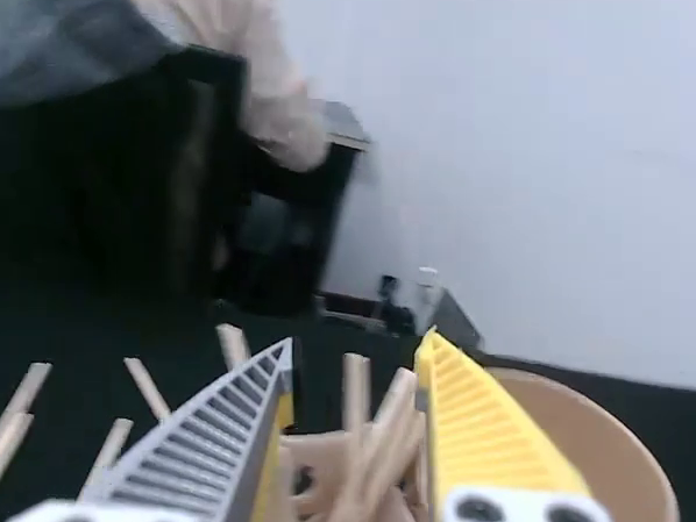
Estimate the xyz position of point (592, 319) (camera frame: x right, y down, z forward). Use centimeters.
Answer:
(45.0, 10.7, 99.3)

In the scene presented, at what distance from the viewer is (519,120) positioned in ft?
3.976

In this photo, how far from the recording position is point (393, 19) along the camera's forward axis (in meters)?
1.318

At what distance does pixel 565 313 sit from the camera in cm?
105.9

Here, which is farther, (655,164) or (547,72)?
(547,72)

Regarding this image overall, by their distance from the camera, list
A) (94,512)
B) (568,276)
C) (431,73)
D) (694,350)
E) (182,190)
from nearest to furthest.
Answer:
(94,512), (182,190), (694,350), (568,276), (431,73)

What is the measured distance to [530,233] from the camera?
1.167 metres

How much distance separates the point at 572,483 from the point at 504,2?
1.363 meters

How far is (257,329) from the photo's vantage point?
503 mm

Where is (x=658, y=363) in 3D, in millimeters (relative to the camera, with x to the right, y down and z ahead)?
(495, 163, 866)

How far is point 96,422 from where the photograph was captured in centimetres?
35.9

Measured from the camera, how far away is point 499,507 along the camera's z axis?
0.240 feet

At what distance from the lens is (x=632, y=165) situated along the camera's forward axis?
924 mm

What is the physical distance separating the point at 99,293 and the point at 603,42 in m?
0.973

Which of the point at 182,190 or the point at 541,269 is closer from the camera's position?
the point at 182,190

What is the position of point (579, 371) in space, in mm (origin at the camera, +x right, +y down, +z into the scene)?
(260, 124, 609)

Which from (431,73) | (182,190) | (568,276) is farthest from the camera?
(431,73)

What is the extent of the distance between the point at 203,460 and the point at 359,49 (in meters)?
1.407

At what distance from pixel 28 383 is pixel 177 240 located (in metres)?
0.215

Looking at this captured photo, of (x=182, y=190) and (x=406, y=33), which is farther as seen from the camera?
(x=406, y=33)

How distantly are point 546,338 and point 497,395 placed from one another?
108.3 centimetres

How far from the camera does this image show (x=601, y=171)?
3.240 feet

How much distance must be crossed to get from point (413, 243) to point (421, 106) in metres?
0.377
